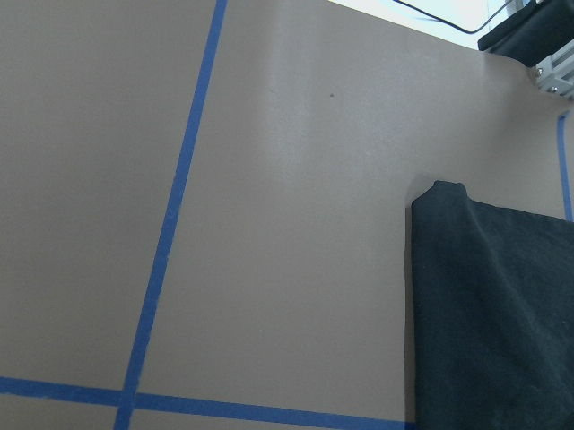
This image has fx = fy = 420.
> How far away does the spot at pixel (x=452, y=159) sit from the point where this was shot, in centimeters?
42.2 cm.
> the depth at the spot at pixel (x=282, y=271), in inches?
13.2 in.
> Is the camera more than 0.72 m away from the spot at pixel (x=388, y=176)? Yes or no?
No.
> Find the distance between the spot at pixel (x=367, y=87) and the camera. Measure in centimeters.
41.8 cm.
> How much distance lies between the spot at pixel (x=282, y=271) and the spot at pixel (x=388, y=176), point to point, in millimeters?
142 mm.
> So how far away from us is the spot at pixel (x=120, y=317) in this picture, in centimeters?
29.2 cm.
